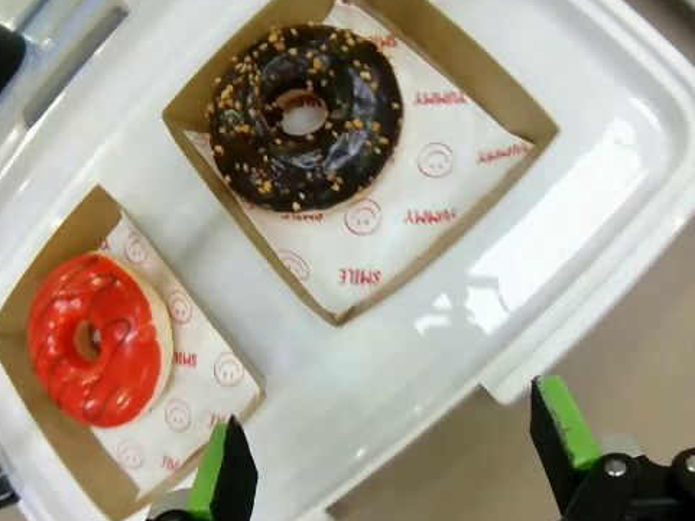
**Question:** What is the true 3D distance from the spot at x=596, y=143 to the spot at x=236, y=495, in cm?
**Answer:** 21.7cm

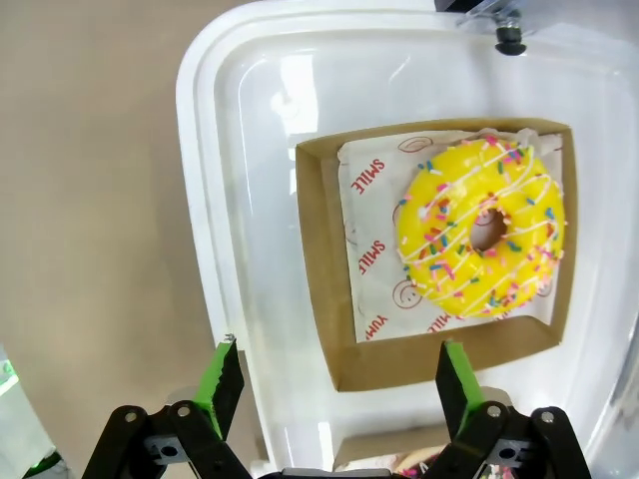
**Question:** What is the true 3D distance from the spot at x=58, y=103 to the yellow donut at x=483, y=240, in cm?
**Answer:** 26.9cm

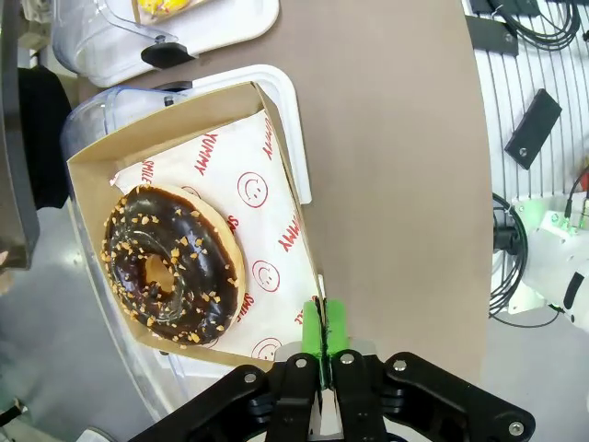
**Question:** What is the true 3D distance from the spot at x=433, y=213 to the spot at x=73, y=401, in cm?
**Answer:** 295.3cm

